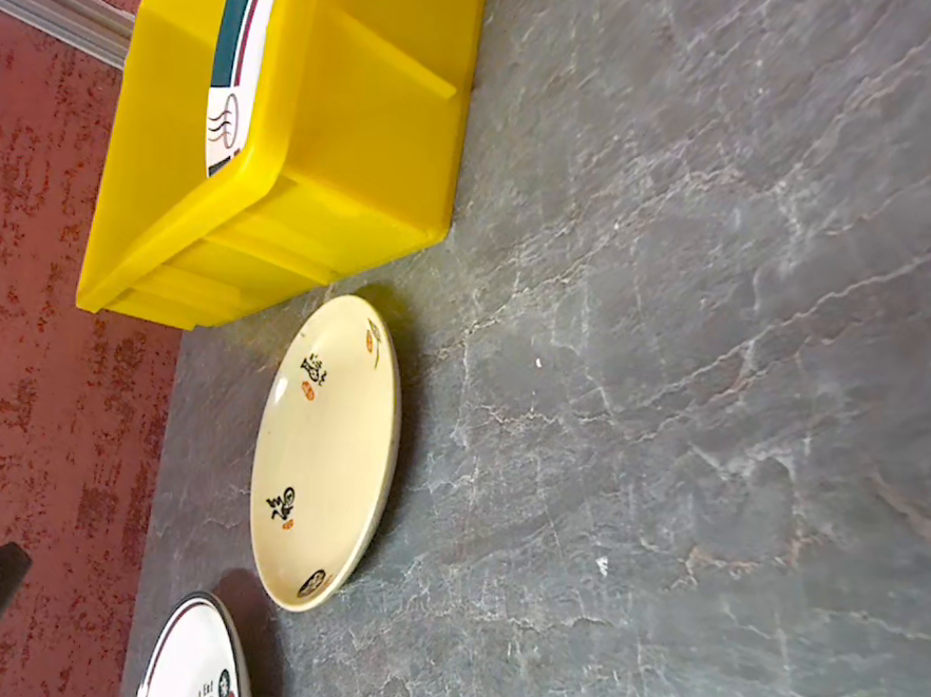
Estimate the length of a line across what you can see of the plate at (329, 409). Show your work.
Physical size ≈ 15.2 cm
Edges: (286, 608), (364, 299)
Size in pixels = sqrt((364 - 286)^2 + (608 - 299)^2) = 319 px
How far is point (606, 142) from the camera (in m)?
0.264
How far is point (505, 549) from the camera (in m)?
0.267
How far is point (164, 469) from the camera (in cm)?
62.6
